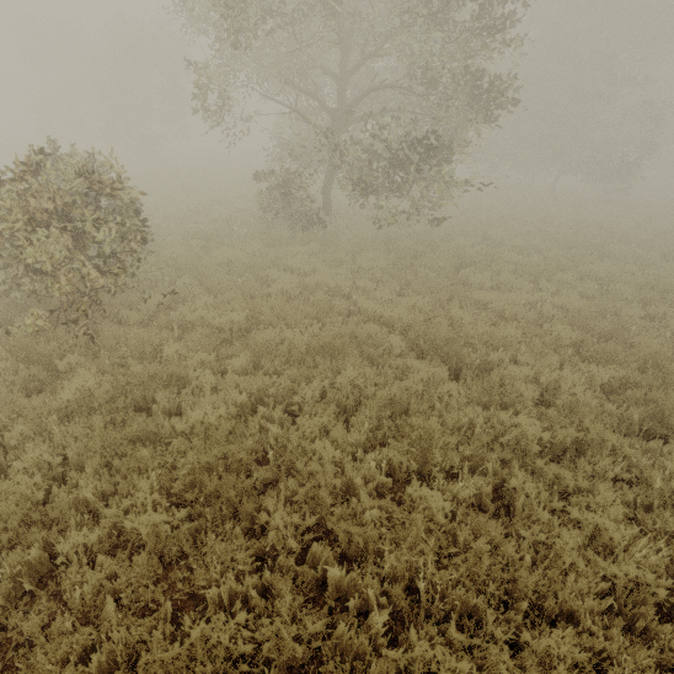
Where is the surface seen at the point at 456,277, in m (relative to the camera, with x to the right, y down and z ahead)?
(3.18, -1.60, 10.70)

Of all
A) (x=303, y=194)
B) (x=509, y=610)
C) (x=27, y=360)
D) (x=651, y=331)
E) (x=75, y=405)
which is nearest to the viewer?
(x=509, y=610)

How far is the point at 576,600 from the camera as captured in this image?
3394mm

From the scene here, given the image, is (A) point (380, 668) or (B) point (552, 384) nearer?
(A) point (380, 668)

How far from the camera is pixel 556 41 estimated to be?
78.9ft

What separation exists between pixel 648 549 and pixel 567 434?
62.8 inches

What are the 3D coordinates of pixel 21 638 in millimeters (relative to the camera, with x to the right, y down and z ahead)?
(-2513, 2399, 3017)

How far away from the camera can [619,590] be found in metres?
3.65

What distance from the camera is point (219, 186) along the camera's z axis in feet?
77.9

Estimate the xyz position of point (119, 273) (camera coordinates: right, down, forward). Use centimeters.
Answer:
(-398, -116, 700)

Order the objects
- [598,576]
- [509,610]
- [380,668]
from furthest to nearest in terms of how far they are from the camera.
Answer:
[598,576] > [509,610] > [380,668]

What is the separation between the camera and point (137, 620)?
9.86ft

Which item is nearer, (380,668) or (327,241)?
(380,668)

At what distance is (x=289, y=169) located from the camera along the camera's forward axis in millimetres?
13468

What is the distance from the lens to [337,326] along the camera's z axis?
7993mm

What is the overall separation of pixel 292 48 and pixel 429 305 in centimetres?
1300

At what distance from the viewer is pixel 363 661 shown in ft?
10.0

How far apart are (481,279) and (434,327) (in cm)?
408

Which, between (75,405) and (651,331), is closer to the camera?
(75,405)
